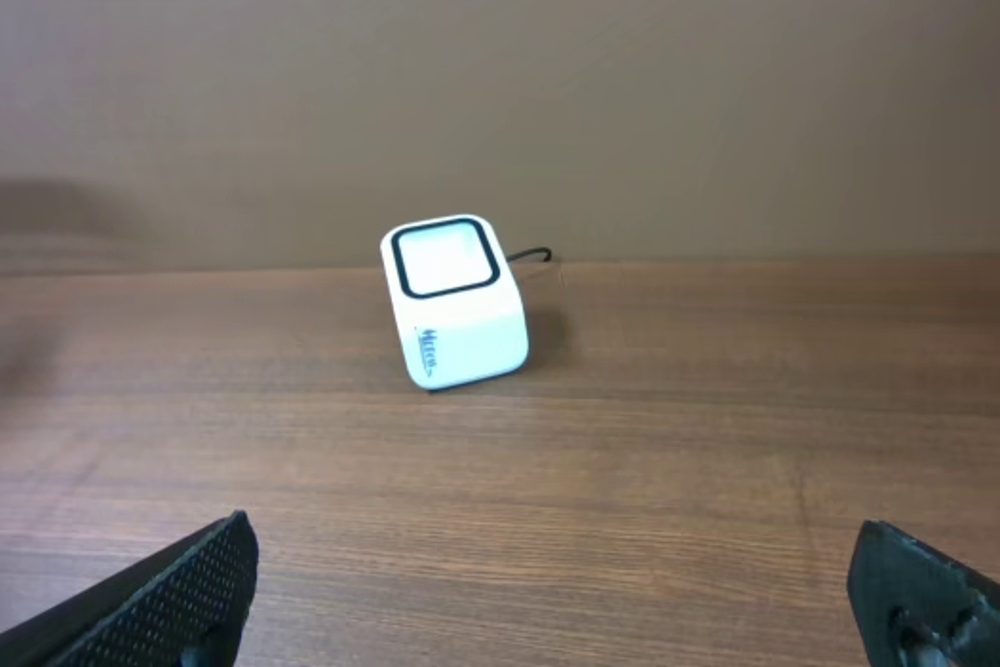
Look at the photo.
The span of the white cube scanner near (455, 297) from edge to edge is 9 cm.
